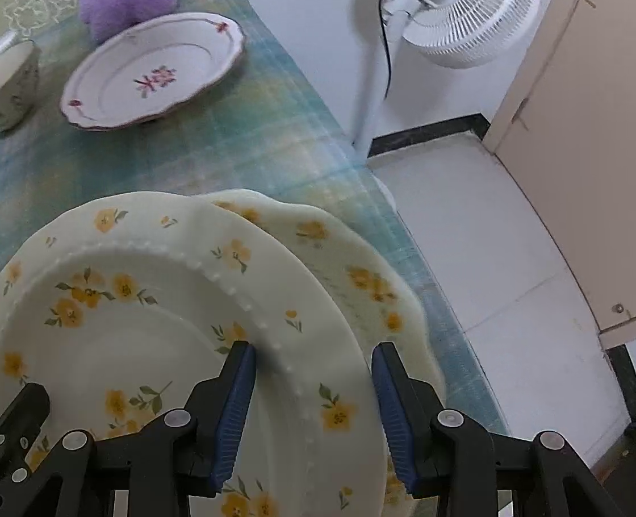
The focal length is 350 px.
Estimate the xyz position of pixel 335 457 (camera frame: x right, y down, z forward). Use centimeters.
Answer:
(0.6, 6.4, 9.9)

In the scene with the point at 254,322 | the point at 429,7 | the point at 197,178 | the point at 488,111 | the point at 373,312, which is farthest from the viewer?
the point at 488,111

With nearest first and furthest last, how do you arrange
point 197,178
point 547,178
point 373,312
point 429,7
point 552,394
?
point 373,312 → point 197,178 → point 429,7 → point 552,394 → point 547,178

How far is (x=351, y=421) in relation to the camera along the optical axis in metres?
0.103

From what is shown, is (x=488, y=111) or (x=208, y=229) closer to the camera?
(x=208, y=229)

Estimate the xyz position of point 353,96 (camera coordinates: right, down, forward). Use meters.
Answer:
(0.094, -0.420, 0.841)

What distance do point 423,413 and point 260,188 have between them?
18.2cm

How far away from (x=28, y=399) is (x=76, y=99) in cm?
25.6

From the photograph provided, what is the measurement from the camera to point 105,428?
0.397 feet

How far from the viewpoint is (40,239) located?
0.125m

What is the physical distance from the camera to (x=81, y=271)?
12.7 cm

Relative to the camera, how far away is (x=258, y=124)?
250mm

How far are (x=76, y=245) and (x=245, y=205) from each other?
89mm

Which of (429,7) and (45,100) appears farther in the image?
(429,7)

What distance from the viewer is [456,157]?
1161 millimetres

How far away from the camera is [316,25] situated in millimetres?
599

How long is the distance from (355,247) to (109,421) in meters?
0.145

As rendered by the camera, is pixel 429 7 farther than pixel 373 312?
Yes

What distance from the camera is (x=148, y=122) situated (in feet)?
0.830

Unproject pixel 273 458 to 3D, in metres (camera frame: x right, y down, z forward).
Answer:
(-0.016, 0.073, 0.113)

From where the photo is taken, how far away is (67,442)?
0.194ft

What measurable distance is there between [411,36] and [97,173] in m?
0.522

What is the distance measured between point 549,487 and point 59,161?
1.186ft
